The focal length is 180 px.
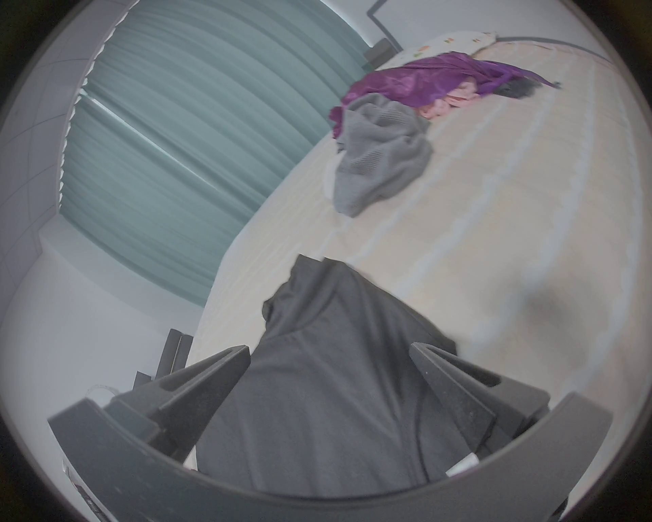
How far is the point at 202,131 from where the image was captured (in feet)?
3.263

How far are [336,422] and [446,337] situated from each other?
0.115 meters

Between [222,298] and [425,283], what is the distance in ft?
2.294

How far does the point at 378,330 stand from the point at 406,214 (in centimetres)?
13.7

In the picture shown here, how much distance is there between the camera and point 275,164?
1.290 meters

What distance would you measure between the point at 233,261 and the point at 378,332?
0.856 metres

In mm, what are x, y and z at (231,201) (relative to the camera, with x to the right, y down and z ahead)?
(-841, -533, 1404)

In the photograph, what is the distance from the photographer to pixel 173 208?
1323mm

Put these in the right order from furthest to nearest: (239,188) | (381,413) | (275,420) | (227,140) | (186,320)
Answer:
(186,320) > (239,188) > (227,140) > (275,420) > (381,413)

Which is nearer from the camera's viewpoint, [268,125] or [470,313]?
[470,313]

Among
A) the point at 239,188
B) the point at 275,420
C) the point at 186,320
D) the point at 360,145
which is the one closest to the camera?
the point at 275,420

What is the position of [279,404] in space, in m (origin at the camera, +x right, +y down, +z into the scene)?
(-0.056, 0.174, 0.175)

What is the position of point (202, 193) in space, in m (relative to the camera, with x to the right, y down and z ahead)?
(-1.096, -0.600, 1.310)

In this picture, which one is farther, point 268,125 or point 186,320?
point 186,320

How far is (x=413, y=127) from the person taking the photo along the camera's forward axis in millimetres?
189

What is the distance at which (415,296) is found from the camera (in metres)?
0.144

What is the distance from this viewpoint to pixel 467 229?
0.133 metres

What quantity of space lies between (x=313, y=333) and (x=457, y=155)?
293mm

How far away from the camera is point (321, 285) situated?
0.215 m

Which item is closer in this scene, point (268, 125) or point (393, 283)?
point (393, 283)

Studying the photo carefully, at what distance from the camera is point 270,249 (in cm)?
48.0

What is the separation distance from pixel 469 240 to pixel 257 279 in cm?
43.6

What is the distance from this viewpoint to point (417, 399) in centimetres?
9.1
